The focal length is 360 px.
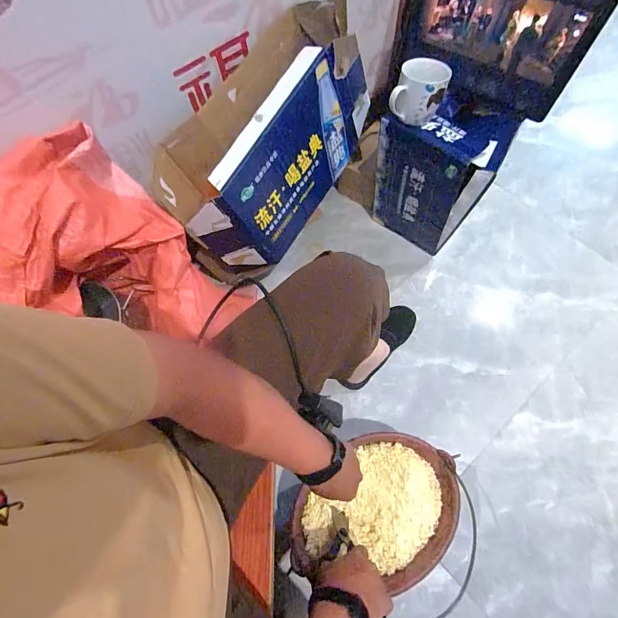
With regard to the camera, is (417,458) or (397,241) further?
(397,241)

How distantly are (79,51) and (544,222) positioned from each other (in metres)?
1.047

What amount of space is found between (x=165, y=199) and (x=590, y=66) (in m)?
1.353

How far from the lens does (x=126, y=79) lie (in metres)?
0.528

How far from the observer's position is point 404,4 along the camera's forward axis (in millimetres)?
721

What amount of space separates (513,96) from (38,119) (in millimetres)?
785

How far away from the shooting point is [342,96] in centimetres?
71.3

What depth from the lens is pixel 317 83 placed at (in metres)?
0.638

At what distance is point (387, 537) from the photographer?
1.972 feet

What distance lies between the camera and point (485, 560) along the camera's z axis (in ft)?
2.221

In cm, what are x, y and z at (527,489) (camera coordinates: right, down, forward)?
(42.9, 35.4, 70.1)

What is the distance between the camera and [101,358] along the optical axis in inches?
9.02

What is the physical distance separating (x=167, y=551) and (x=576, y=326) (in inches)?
37.14

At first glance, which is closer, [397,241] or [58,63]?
[58,63]

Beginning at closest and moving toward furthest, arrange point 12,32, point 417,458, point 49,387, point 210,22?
point 49,387 → point 12,32 → point 210,22 → point 417,458

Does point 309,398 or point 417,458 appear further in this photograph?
point 417,458

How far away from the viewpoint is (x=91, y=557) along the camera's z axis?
206mm

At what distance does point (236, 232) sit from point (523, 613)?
2.869ft

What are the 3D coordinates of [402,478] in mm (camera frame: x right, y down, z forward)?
(161, 291, 615)

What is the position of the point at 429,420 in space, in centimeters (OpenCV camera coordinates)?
(26.9, 24.9, 79.6)

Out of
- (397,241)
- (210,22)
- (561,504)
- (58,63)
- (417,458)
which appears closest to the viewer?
(58,63)

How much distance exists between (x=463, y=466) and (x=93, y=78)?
94.4 centimetres

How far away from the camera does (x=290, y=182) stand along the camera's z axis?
68.9cm
